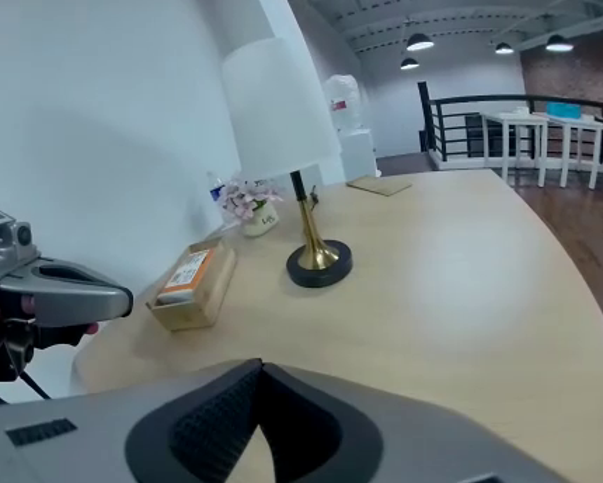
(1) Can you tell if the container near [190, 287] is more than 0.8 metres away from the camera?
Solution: No.
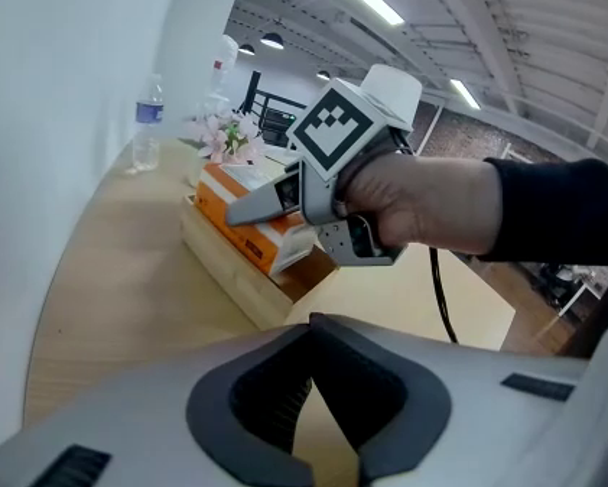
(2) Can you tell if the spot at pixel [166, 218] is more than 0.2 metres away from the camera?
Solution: Yes.
